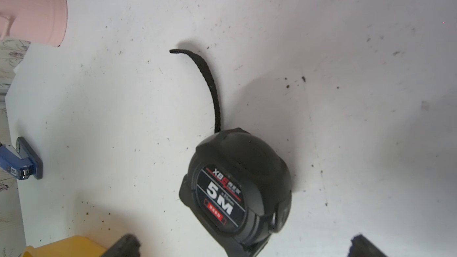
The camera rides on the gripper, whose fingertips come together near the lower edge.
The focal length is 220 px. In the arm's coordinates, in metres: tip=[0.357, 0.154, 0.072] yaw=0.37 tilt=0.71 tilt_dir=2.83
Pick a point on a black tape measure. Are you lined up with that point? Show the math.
Black tape measure: at (235, 189)
Where the gripper would land if lowered vertically: (271, 218)
Error right in the image ~ -0.020 m
Error up in the image ~ 0.013 m
Image right, in the arm's axes = (cos(yaw), sin(yaw)) = (cos(0.37), sin(0.37)) = (0.932, 0.362)
Image up, in the arm's axes = (-sin(yaw), cos(yaw)) = (-0.362, 0.932)
Move = error right * image right + error up * image up = -0.020 * (0.932, 0.362) + 0.013 * (-0.362, 0.932) = (-0.023, 0.005) m
Target = tip + move = (0.357, 0.154) + (-0.023, 0.005) = (0.334, 0.159) m
Distance to move = sqrt((-0.023)**2 + 0.005**2) = 0.024 m
Lined up (within 0.02 m)? 0.024 >= 0.02, so no
